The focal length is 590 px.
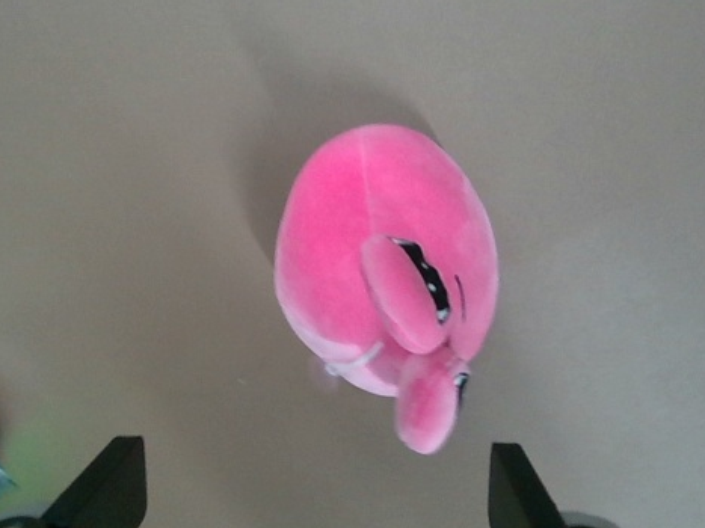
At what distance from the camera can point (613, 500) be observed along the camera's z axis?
0.518m

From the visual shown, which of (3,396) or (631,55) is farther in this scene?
(3,396)

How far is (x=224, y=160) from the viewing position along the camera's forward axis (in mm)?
439

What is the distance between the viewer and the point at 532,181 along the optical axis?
425 millimetres

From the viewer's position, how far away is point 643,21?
382 millimetres

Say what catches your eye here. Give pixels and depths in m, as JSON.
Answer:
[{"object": "pink toy", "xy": [388, 267], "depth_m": 0.283}]

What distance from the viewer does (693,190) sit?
0.418m

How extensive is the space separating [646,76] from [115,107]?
378 millimetres

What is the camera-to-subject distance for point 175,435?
1.741ft

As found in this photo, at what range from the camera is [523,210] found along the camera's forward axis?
17.06 inches

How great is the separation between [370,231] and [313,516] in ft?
1.143

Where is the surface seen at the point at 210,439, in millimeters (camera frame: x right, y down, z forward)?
(-128, 159, 529)

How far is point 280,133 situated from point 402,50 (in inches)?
4.14

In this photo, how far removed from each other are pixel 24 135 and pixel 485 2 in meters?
0.352

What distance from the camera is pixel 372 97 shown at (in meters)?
0.414

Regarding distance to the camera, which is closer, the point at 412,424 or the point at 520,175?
the point at 412,424

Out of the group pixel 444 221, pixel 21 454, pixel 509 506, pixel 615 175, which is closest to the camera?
pixel 509 506

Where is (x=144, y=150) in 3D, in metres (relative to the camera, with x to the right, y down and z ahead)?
(-0.157, -0.086, 0.440)
